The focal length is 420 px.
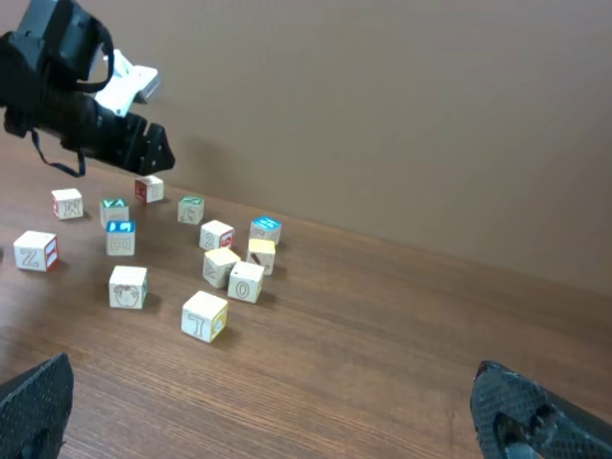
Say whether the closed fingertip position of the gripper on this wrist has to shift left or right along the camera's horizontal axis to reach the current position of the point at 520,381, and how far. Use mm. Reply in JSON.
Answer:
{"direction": "right", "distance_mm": 49}

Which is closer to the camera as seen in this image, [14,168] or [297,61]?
[297,61]

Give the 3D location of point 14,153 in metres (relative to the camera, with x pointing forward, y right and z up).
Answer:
(0.669, -0.502, 0.131)

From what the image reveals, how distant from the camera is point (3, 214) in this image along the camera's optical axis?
48.7 cm

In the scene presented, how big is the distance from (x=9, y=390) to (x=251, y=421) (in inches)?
9.97

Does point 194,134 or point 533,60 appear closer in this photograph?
point 533,60

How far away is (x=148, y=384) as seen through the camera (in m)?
0.31

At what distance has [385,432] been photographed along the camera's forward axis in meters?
0.31

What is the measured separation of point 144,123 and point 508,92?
0.44 meters

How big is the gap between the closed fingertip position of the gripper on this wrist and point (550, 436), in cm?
5.4

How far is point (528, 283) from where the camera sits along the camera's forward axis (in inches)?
22.96

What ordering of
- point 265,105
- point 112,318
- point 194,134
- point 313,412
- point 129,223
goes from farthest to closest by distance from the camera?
point 194,134 → point 265,105 → point 129,223 → point 112,318 → point 313,412

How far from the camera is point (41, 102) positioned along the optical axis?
349 mm

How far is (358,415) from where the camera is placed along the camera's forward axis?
323mm

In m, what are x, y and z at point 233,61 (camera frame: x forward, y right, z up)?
(0.577, -0.103, 0.238)

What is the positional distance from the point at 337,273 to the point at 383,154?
0.19 m

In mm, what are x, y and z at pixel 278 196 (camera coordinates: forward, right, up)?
(644, -44, 51)

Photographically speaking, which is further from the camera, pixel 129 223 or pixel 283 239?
pixel 283 239

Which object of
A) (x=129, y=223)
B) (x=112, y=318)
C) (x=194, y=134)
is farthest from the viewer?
(x=194, y=134)

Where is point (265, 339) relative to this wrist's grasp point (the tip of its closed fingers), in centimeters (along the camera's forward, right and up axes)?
(28.4, -3.0, -6.7)

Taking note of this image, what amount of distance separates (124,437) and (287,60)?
0.48m

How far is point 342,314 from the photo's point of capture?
43.7cm

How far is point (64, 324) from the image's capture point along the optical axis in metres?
0.34

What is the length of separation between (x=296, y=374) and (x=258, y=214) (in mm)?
326

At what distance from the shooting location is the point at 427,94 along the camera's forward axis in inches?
21.47

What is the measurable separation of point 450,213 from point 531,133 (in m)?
0.14

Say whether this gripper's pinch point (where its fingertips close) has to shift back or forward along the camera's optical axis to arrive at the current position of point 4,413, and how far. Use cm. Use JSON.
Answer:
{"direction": "back", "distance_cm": 2.8}
